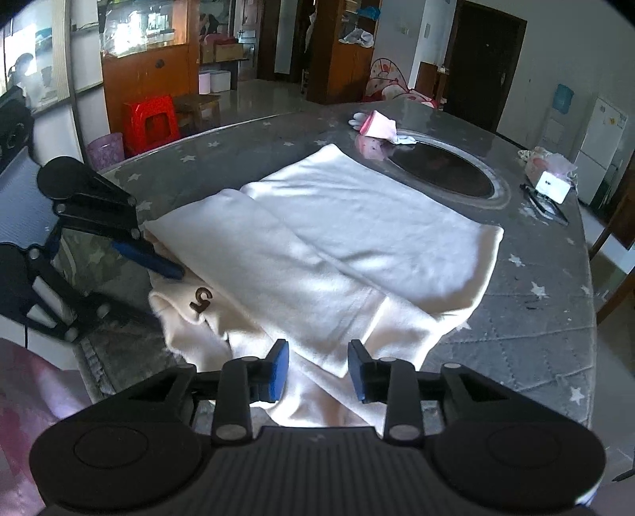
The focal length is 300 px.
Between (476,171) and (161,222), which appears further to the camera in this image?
(476,171)

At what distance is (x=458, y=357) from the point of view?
0.212 meters

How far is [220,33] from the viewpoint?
2.987 m

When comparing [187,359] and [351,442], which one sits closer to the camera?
[351,442]

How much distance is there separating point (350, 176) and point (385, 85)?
3.560m

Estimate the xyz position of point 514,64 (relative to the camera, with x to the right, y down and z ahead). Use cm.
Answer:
(272.7, -291.0, 257.2)

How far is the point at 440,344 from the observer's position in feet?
0.718

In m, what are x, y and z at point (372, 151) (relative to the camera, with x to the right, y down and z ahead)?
(0.095, -0.216, 0.479)

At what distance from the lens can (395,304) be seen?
0.692 ft

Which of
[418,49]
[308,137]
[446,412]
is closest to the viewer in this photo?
[446,412]

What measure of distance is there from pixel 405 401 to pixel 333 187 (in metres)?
0.319

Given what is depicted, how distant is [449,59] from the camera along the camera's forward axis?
314.7 cm

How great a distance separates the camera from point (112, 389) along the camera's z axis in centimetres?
15.8

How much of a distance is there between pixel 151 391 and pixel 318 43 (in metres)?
3.693

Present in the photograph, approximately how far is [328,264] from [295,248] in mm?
33

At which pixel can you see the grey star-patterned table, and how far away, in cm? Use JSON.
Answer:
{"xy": [535, 325], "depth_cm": 24.2}

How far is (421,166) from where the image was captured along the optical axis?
47.2 cm

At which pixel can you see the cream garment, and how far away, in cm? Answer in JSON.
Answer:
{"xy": [337, 246], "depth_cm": 27.9}

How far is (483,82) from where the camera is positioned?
306.3cm
